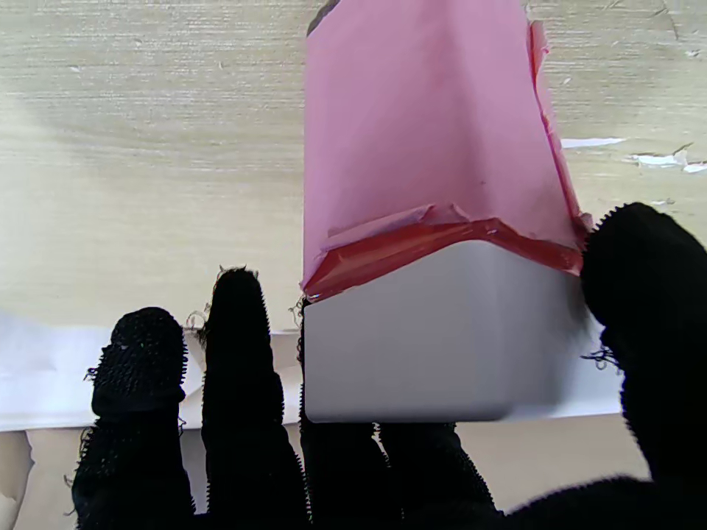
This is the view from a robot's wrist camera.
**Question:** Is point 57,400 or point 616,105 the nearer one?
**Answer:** point 616,105

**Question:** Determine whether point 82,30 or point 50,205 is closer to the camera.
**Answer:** point 82,30

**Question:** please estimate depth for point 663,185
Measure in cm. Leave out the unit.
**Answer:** 23.7

